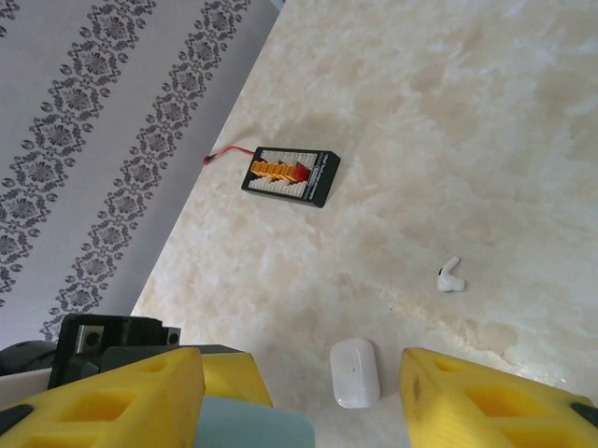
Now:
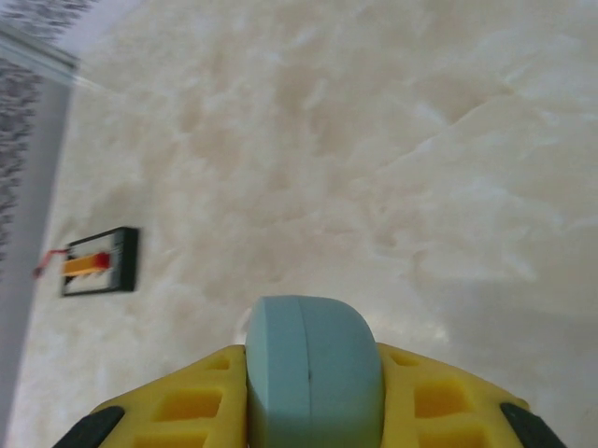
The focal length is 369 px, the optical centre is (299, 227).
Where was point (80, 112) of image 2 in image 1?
[287, 33]
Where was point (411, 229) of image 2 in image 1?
out of view
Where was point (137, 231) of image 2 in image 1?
[339, 159]
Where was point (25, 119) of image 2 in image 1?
[233, 22]
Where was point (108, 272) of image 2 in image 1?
[302, 184]
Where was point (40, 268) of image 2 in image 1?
[212, 157]
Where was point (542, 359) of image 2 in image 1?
out of view
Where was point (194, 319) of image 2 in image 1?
[386, 249]
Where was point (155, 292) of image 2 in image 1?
[345, 215]
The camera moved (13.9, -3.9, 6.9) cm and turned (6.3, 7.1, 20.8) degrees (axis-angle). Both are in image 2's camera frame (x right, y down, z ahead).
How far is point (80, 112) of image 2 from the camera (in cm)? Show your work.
Match in image 1: (287, 33)
Lens distortion: small
With the camera's turn undone = (287, 33) rotated by (-6.3, -7.1, -20.8) degrees = (184, 102)
Disparity in x = 184 - 80 = 104 px
Pixels from centre = 184 - 299 = -115 px
Depth = (focal length * move right - pixels from centre * move ahead) / disparity = (369 * 13.9 - (-115) * 6.9) / 104 = (5129.1 - (-793.5)) / 104 = 5922.6 / 104 = 56.9 cm
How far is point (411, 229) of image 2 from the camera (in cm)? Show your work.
Match in image 1: out of view, so can't triangulate
Depth ≈ 20.5 cm
